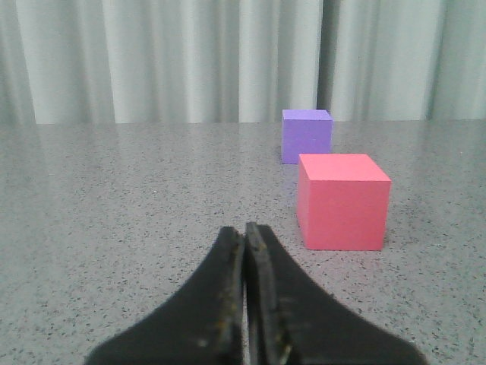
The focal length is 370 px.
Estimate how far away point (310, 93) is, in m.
0.692
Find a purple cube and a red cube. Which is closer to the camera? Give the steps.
Purple cube: at (306, 128), depth ≈ 46.8 cm
Red cube: at (343, 193), depth ≈ 27.9 cm
Compare the depths: 27.9 < 46.8
Closer to the camera: red cube
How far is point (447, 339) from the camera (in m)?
0.212
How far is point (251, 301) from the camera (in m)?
0.101
